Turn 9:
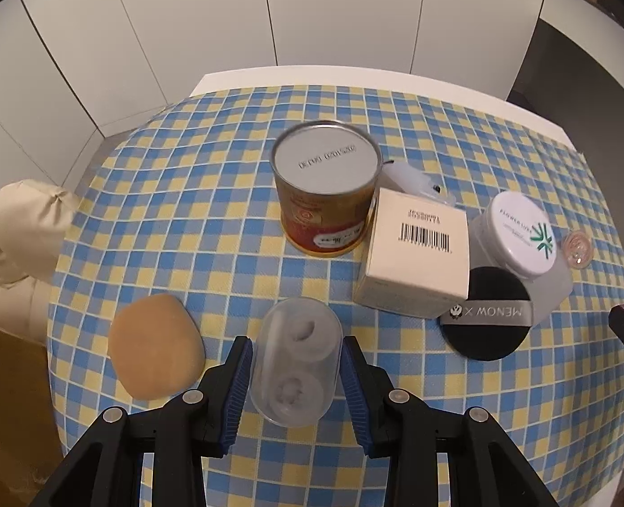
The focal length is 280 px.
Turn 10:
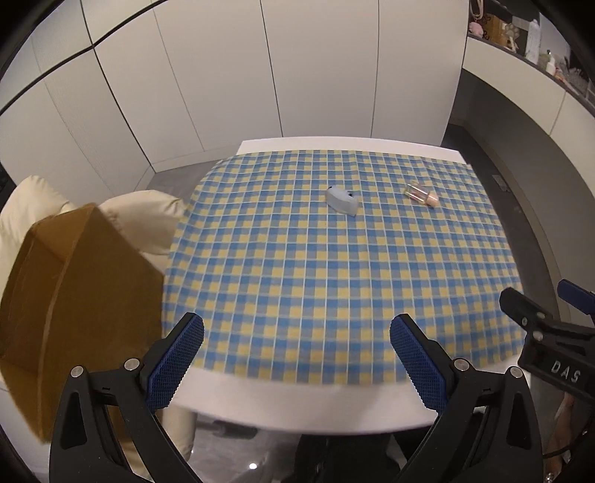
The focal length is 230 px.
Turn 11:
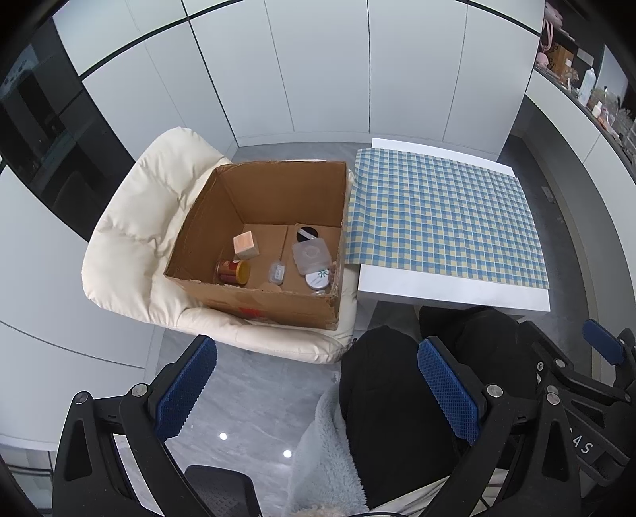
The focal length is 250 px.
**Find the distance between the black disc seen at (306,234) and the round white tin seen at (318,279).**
~123 millimeters.

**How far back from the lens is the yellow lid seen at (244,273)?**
~562 millimeters.

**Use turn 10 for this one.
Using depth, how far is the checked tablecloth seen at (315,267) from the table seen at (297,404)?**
~178 millimeters.

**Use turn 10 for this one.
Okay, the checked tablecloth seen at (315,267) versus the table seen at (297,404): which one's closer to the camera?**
The table.

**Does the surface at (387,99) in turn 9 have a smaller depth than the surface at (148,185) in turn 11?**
Yes.

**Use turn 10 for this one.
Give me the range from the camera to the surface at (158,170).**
~1253 millimeters.

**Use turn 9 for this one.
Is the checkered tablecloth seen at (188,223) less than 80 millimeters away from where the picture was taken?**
No.

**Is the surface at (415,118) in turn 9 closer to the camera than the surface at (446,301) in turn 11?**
Yes.

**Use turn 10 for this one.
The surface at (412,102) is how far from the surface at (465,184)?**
~785 millimeters.

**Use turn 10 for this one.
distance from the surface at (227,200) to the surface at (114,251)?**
~224 millimeters.

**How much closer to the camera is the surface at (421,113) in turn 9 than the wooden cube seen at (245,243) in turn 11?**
342 millimeters.

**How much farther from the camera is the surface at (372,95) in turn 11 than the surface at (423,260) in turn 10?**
758 millimeters.

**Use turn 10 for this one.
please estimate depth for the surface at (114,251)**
~206 millimeters.

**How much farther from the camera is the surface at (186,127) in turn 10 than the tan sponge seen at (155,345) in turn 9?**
874 millimeters.

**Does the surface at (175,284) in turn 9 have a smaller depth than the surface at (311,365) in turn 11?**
Yes.

